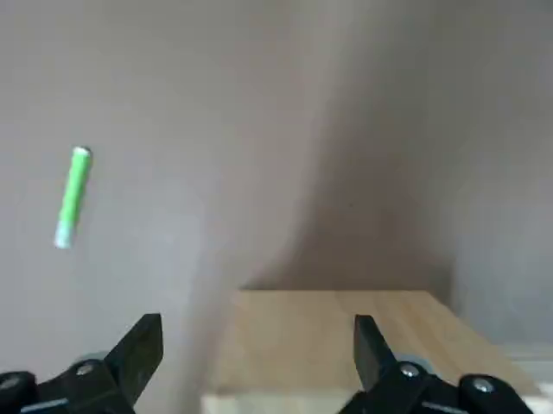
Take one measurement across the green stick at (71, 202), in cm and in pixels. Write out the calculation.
Actual size ≈ 13.3 cm
Edges: (61, 248), (84, 147)
Apparent size = √((84 - 61)² + (248 - 147)²) = 104 px
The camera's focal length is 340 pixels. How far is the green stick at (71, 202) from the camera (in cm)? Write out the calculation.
Distance = focal length · actual size / apparent size = 340 · 13.3 / 104 = 43.5 cm
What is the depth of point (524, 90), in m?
0.40
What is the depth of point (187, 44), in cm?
38.8
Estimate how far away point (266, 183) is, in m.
0.41
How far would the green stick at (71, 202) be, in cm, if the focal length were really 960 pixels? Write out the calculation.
Distance = focal length · actual size / apparent size = 960 · 13.3 / 104 = 122.8 cm
